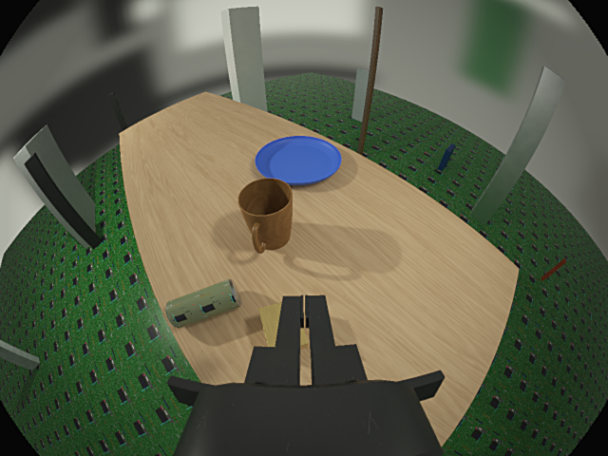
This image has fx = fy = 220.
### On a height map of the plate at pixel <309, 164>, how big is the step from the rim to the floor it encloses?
2.4 cm

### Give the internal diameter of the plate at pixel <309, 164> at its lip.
24.9 cm

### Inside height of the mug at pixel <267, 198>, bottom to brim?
11.3 cm

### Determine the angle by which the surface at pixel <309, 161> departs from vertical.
90°

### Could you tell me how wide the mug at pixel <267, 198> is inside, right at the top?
9.3 cm

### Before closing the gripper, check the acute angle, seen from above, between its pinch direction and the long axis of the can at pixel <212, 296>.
25°

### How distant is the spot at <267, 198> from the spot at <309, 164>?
23.3 cm

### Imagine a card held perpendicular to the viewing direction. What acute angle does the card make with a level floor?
38°

